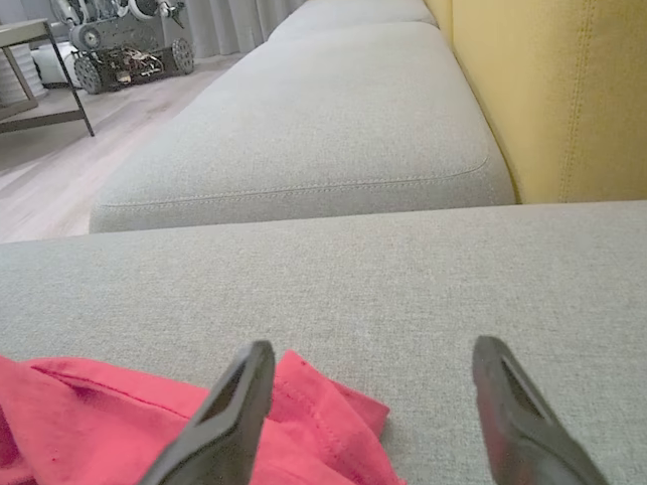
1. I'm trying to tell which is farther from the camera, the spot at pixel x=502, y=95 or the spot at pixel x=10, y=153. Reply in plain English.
It would be the spot at pixel x=10, y=153.
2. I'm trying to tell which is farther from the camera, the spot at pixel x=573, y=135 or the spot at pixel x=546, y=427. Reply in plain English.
It would be the spot at pixel x=573, y=135.
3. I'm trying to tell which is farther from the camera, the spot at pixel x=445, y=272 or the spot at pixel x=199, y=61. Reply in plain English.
It would be the spot at pixel x=199, y=61.
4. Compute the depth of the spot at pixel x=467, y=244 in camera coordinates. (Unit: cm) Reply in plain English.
35.9 cm or so.
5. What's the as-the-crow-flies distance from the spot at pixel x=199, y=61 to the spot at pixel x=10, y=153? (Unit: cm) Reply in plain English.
They're about 166.9 cm apart.
